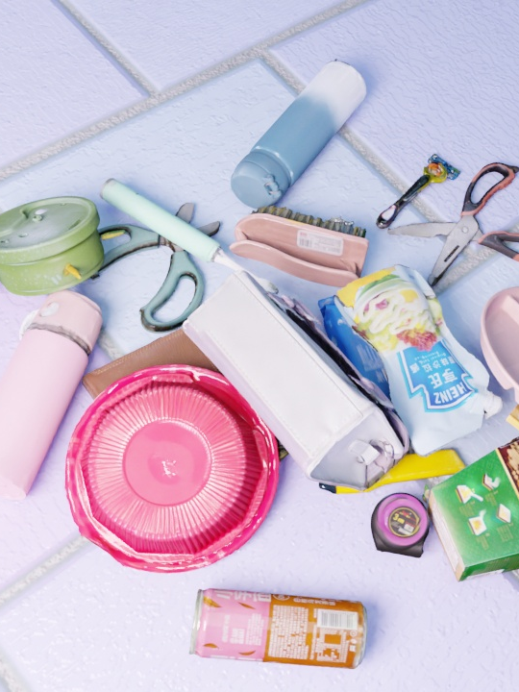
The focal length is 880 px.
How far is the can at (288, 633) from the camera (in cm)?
76.3
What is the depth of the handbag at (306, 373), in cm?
82.1
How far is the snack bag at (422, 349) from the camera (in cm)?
87.4
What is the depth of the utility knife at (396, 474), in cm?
87.7
